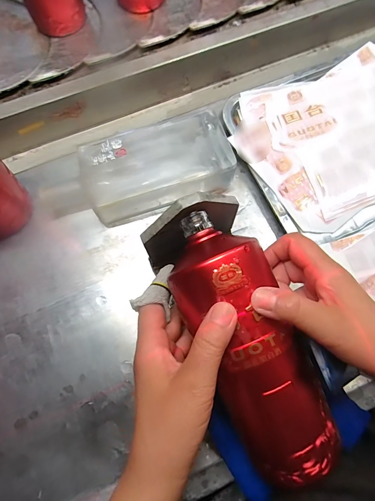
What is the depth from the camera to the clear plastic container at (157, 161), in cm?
37.5
